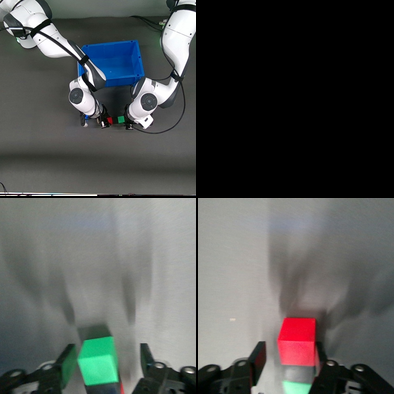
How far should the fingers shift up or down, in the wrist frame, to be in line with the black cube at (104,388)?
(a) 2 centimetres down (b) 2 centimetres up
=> (a)
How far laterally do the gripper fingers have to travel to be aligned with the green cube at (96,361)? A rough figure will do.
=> 1 centimetre left
